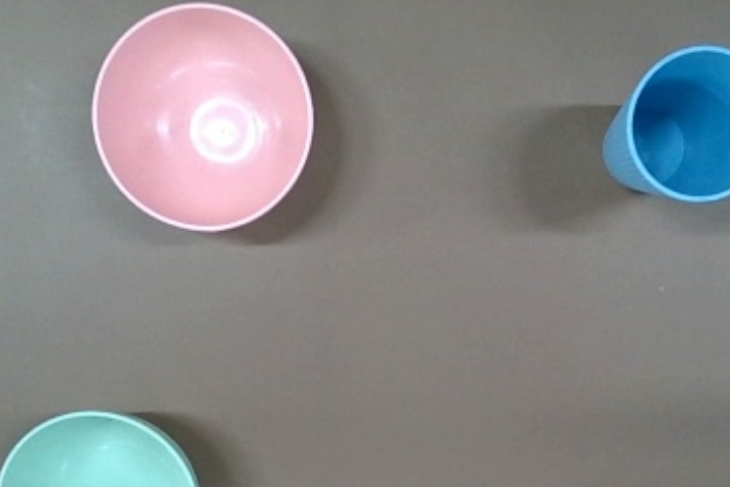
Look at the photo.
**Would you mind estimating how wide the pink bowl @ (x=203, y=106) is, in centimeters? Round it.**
approx. 14 centimeters

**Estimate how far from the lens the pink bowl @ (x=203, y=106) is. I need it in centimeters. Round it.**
approx. 51 centimeters

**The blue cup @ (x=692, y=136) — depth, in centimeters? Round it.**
approx. 51 centimeters

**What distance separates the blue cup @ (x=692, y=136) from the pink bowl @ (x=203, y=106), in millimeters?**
approx. 321 millimeters

